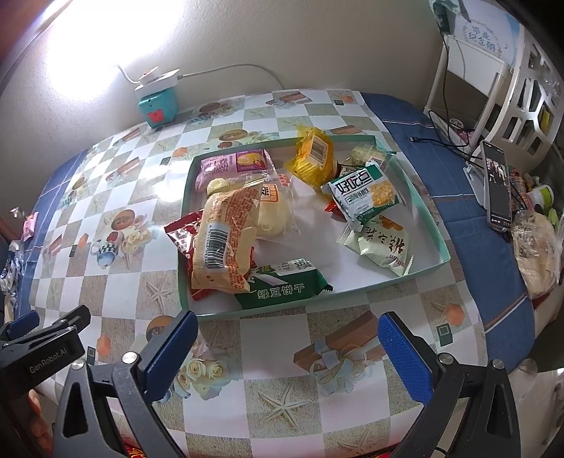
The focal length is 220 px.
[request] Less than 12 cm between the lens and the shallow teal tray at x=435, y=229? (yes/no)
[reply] no
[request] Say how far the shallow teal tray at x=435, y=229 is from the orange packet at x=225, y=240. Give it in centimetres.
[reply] 23.6
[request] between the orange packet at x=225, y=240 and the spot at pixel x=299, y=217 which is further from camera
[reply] spot at pixel x=299, y=217
